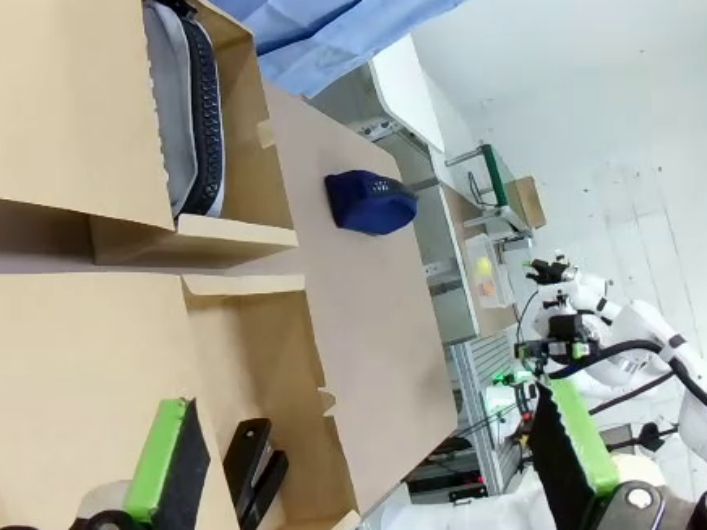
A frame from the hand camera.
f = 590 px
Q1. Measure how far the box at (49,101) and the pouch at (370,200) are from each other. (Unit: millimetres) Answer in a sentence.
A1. Taking depth into account, the box at (49,101) and the pouch at (370,200) are 613 mm apart.

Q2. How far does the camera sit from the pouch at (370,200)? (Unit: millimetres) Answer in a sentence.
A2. In this image, the depth of the pouch at (370,200) is roughly 872 mm.

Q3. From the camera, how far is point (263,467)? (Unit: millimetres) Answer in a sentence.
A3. The distance from the camera to point (263,467) is 526 mm.

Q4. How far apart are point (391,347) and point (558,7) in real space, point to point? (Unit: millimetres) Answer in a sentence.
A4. A string stretched from point (391,347) to point (558,7) would measure 2590 mm.

